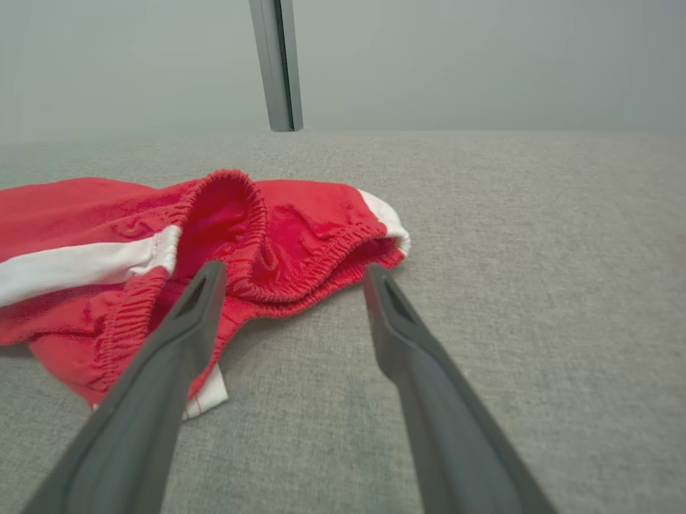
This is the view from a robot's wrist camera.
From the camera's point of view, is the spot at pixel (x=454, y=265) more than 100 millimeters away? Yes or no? yes
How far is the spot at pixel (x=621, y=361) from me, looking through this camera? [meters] 0.153 meters
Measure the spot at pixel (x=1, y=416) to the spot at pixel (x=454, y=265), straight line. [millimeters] 224 millimeters
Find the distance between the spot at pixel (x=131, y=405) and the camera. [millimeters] 59 millimeters
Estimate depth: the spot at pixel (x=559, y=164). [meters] 0.278 meters
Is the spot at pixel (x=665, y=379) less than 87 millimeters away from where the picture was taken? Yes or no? no
